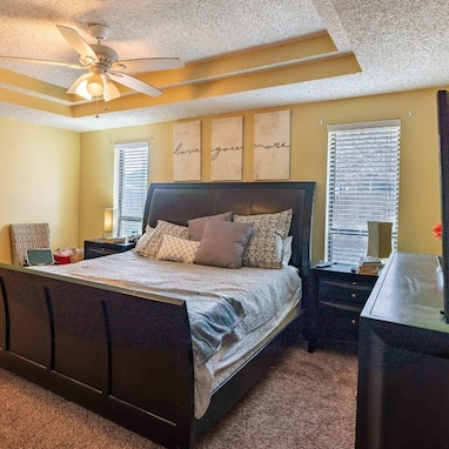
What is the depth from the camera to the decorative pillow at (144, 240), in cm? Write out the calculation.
Edges: (155, 228), (141, 255)
Physical size parallel to the image plane ~ 34.1 cm
Apparent size = sqrt((155 - 141)**2 + (255 - 228)**2) = 30 px
Focal length ~ 360 px
Depth = focal length * physical size / apparent size = 360 * 34.1 / 30 = 409.2 cm
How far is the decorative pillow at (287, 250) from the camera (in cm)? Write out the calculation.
Edges: (288, 236), (285, 266)
Physical size parallel to the image plane ~ 30.0 cm
Apparent size = sqrt((288 - 285)**2 + (266 - 236)**2) = 30 px
Depth = focal length * physical size / apparent size = 360 * 30.0 / 30 = 360.0 cm
